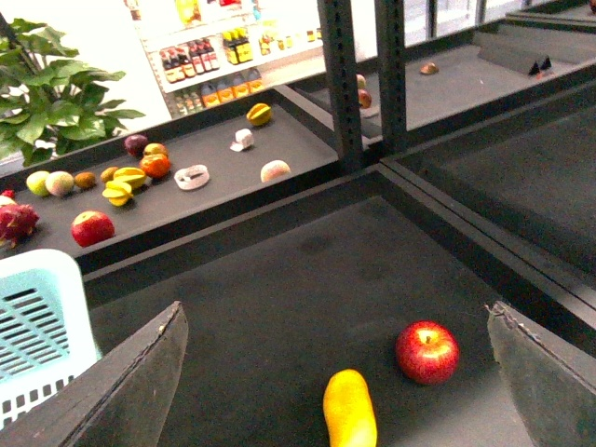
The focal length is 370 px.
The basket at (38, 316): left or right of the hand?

left

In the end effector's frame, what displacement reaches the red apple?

right 0.155 m; down 0.301 m; forward 0.251 m

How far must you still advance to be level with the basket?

0.220 m

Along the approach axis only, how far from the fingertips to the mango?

0.201 m

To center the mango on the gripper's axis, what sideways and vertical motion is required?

right 0.052 m; down 0.345 m

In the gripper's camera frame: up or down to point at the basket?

down

